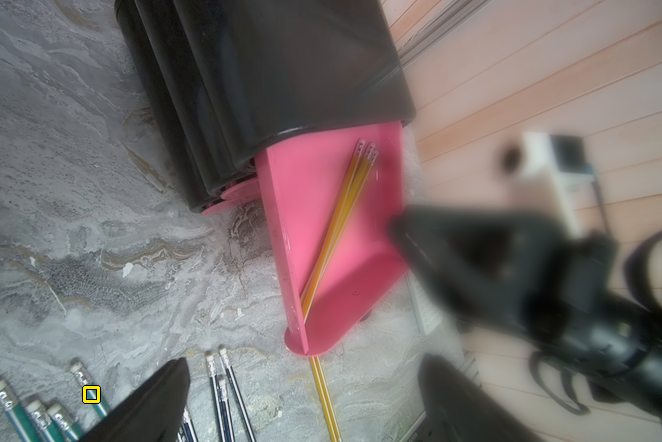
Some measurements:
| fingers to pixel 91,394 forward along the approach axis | 56 millimetres |
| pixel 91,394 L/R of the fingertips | left |
